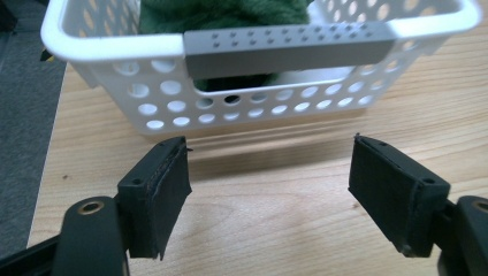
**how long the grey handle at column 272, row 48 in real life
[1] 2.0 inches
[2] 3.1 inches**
[2]

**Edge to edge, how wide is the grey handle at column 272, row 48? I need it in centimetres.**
1.5 centimetres

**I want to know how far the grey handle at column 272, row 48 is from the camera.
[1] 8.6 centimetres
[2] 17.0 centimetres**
[1]

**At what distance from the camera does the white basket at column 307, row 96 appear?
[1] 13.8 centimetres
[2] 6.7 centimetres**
[1]

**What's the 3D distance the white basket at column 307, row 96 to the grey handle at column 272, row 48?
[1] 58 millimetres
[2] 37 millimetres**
[1]

